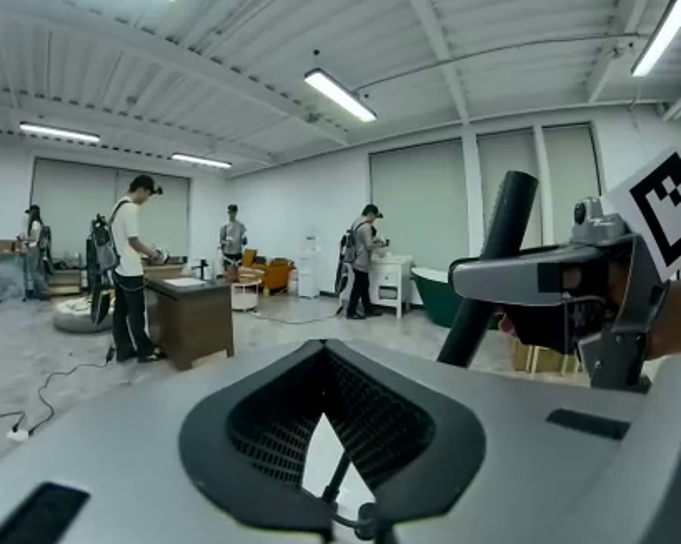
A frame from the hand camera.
[request] Which one is deeper in the image, the spot at pixel 417,155 or the spot at pixel 165,368? Reply in plain English.
[reply] The spot at pixel 417,155 is the farther one.
[request] Depth to the spot at pixel 342,25, please. Reply in plain English.
[reply] That's 1.46 meters.
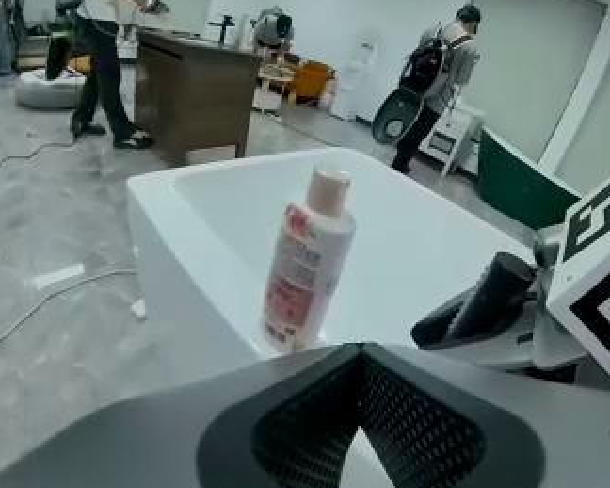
[request] Which one is deeper in the image, the spot at pixel 121,130 or the spot at pixel 456,174? Reply in plain English.
[reply] The spot at pixel 456,174 is the farther one.
[request] Depth to the spot at pixel 575,117, please. Reply in plain English.
[reply] That's 1.97 meters.
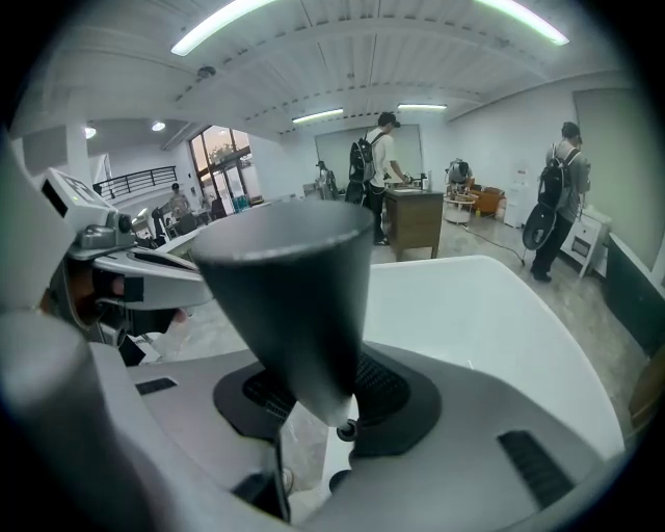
[request] Depth to the spot at pixel 337,171, please. Reply in plain English.
[reply] That's 4.80 meters.
